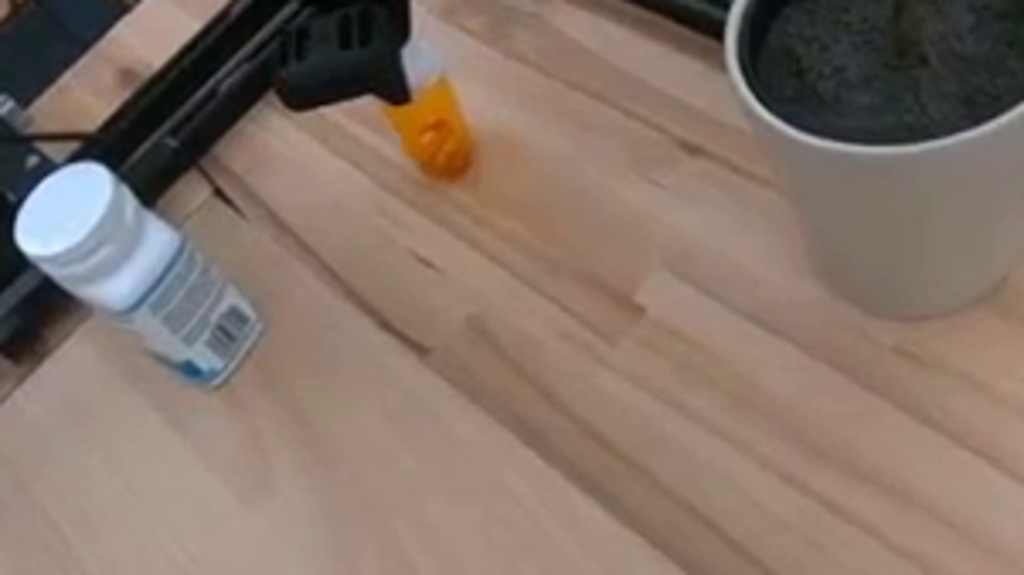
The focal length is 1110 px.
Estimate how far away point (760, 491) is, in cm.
49.5
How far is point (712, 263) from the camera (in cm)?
55.9
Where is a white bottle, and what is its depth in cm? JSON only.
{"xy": [107, 246], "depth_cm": 36.4}
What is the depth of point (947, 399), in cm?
48.6
